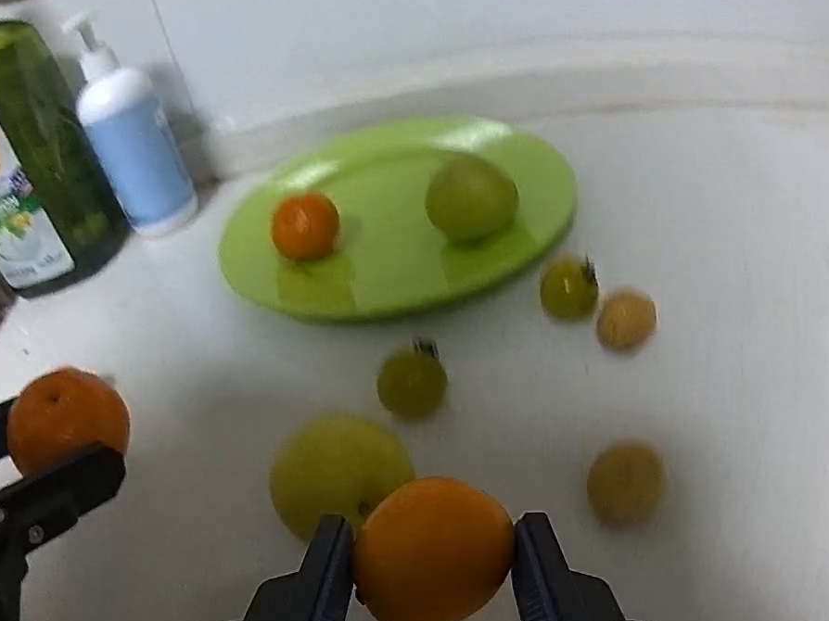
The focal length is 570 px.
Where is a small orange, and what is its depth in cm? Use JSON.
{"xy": [431, 555], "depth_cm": 10.8}
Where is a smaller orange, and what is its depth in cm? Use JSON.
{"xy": [302, 224], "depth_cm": 30.7}
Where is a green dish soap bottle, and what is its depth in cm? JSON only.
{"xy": [8, 145], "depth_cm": 29.3}
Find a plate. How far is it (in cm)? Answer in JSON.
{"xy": [389, 262], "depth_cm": 31.6}
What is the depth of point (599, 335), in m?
0.249
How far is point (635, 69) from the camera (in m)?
0.398
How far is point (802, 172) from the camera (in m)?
0.333
